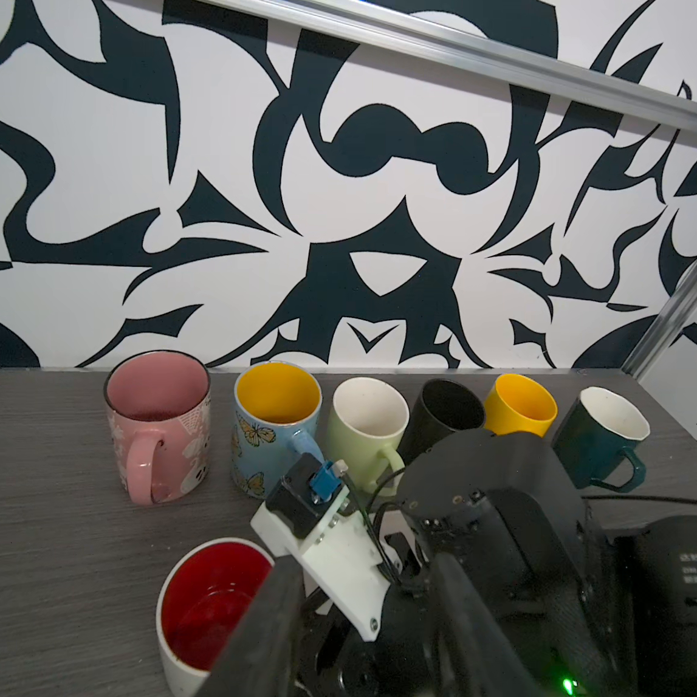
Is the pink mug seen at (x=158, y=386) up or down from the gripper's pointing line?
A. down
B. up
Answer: A
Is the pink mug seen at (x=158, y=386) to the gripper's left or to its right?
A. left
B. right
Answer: A
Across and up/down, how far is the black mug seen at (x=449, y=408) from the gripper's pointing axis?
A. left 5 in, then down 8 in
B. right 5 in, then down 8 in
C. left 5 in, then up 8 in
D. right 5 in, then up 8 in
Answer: B
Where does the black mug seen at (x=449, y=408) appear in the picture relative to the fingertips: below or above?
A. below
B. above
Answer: B
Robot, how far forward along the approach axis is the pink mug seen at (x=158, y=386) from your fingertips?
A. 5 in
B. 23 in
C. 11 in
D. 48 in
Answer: C
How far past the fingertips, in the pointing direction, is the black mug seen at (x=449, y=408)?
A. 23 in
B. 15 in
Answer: B
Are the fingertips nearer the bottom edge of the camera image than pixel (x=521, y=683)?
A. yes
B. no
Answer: B
